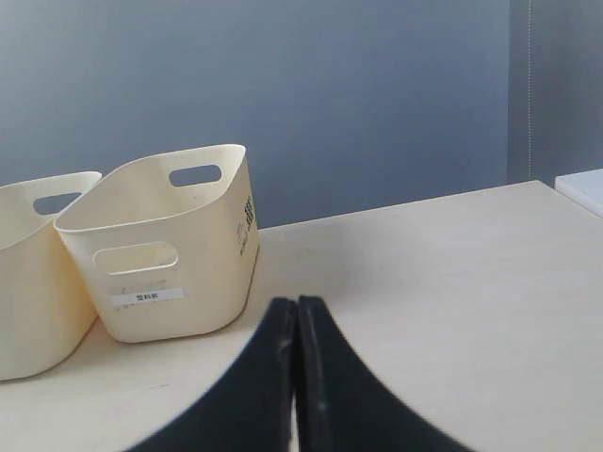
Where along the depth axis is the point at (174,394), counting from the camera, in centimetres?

Approx. 41.7 cm

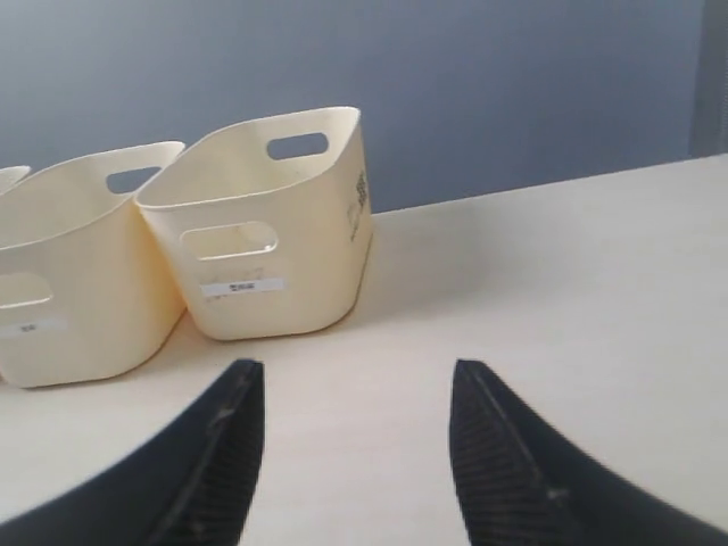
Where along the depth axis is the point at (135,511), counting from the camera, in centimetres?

Approx. 6.5 cm

